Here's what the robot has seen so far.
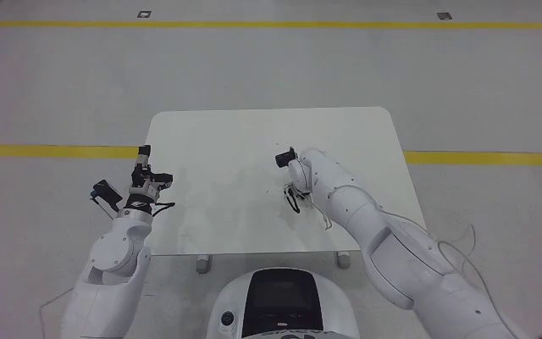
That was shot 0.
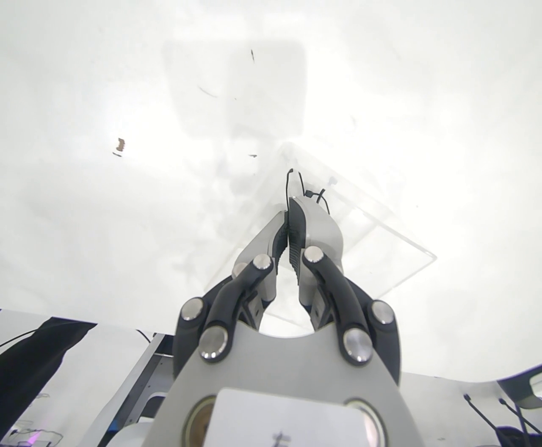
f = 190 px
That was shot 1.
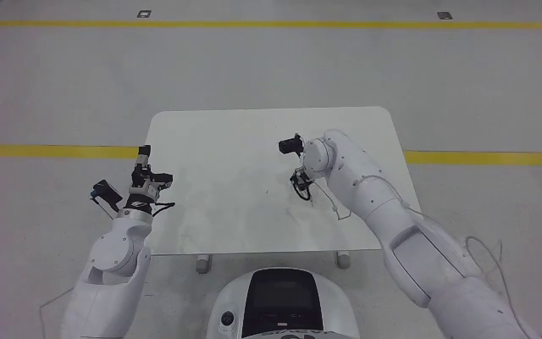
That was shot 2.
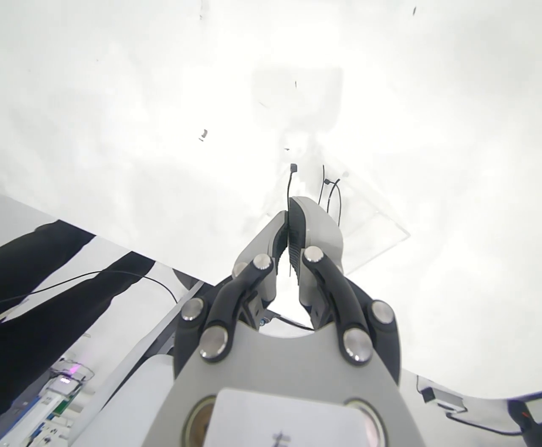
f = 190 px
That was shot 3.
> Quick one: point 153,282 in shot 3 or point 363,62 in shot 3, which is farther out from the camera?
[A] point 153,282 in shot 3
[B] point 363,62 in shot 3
A
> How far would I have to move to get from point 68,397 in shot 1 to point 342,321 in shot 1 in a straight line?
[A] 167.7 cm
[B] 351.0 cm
B
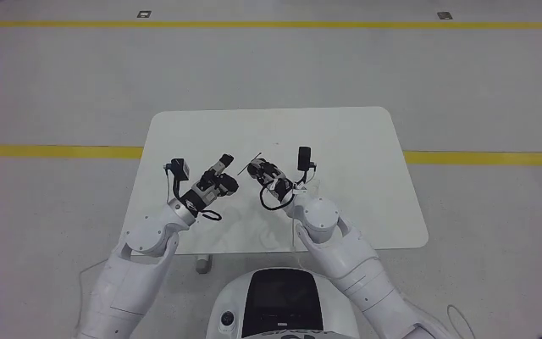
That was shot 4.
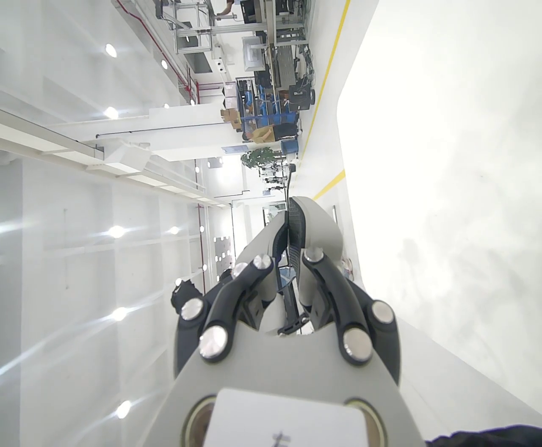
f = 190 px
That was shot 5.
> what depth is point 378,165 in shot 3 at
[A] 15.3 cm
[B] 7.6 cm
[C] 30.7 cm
A
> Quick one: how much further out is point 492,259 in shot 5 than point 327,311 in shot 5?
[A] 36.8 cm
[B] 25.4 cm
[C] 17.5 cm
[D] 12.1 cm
D
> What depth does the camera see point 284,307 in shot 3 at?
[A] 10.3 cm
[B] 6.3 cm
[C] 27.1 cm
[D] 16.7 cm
C
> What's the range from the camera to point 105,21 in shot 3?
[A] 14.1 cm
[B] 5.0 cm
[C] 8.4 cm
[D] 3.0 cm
A
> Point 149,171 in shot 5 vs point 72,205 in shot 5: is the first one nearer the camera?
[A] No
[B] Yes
A
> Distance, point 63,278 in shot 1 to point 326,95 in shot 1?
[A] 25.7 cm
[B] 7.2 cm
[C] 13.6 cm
A
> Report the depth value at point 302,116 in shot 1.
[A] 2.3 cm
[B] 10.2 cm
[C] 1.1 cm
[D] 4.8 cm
B
